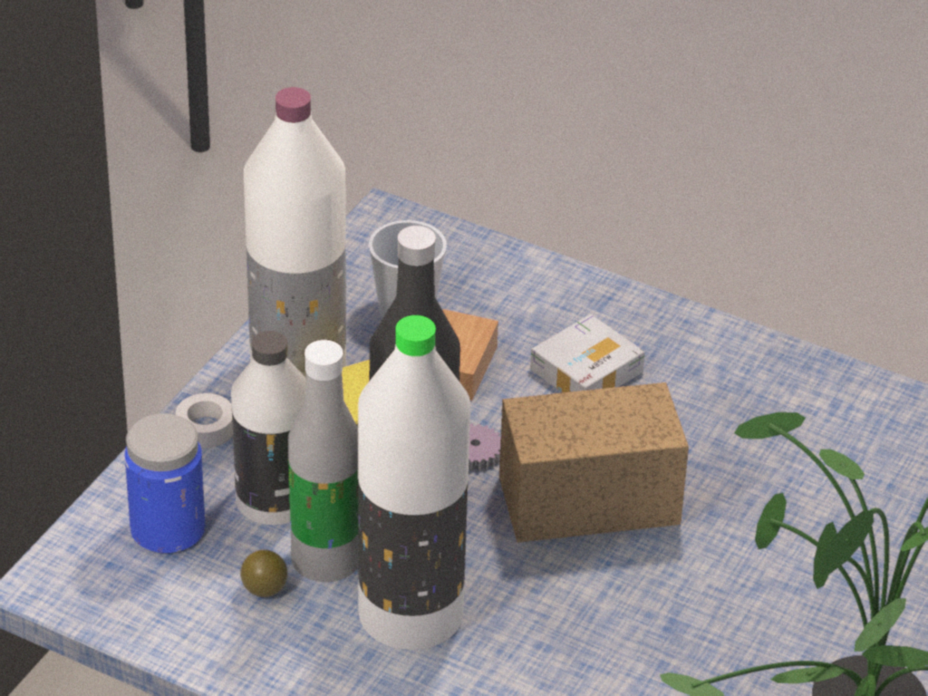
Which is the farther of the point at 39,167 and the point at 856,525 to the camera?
the point at 39,167

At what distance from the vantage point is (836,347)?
3.683 meters

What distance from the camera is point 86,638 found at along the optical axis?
2317mm

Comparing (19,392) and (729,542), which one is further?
(19,392)

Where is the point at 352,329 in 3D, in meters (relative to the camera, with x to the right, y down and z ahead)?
(-0.105, -0.017, 2.624)

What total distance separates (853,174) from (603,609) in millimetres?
1736

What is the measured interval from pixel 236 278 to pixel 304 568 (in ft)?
4.691

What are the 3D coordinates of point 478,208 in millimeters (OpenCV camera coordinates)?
(19, -193, 3890)

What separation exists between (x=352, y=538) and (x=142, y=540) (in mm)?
182

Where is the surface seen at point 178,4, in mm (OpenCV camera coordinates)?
(-433, -522, 4257)

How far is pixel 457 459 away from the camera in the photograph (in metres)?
2.198

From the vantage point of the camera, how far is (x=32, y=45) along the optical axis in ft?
9.077

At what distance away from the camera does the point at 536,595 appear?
236.6 centimetres

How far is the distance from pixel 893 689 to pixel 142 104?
6.982 ft

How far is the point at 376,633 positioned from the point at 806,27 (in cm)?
214.4

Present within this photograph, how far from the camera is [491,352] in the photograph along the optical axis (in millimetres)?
2589

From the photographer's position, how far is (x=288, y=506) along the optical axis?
7.916 ft

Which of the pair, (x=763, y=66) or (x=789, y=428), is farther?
(x=763, y=66)

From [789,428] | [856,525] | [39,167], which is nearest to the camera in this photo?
[856,525]

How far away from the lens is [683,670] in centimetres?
230.6

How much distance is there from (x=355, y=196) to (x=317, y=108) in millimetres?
215

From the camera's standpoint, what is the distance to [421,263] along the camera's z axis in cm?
224.6

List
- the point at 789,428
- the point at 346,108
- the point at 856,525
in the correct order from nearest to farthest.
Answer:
the point at 856,525 → the point at 789,428 → the point at 346,108
